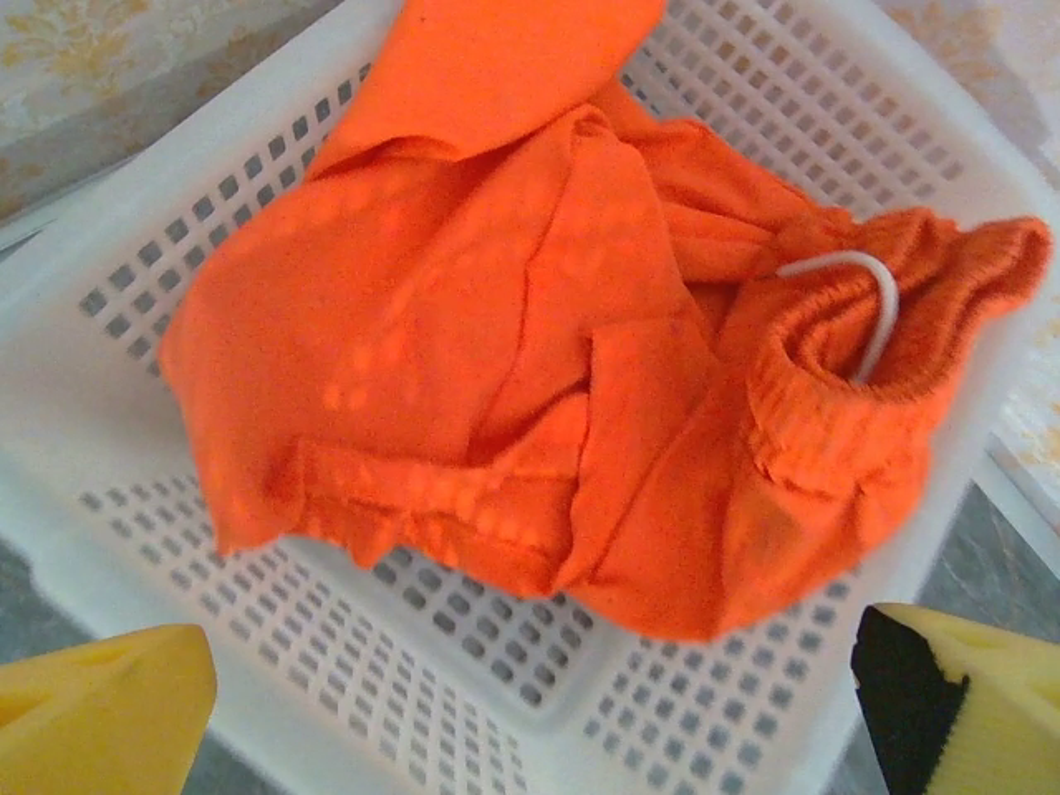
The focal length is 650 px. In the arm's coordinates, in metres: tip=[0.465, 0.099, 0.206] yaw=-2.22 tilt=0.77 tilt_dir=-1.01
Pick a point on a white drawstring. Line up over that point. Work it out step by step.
White drawstring: at (888, 305)
Spot straight below the gripper: (392, 600)
Error right in the picture ~ 0.155 m
Error up in the picture ~ 0.097 m
Picture right, in the arm's axes = (cos(yaw), sin(yaw)) = (cos(-2.22), sin(-2.22)) = (-0.605, -0.797)
Picture up, in the arm's axes = (-sin(yaw), cos(yaw)) = (0.797, -0.605)
Move = error right * picture right + error up * picture up = 0.155 * (-0.605, -0.797) + 0.097 * (0.797, -0.605) = (-0.016, -0.182) m
Goal = tip + move = (0.465, 0.099) + (-0.016, -0.182) = (0.449, -0.083) m
Length of the move = sqrt((-0.016)**2 + (-0.182)**2) = 0.183 m
Already lined up (within 0.02 m)? 0.183 >= 0.02, so no
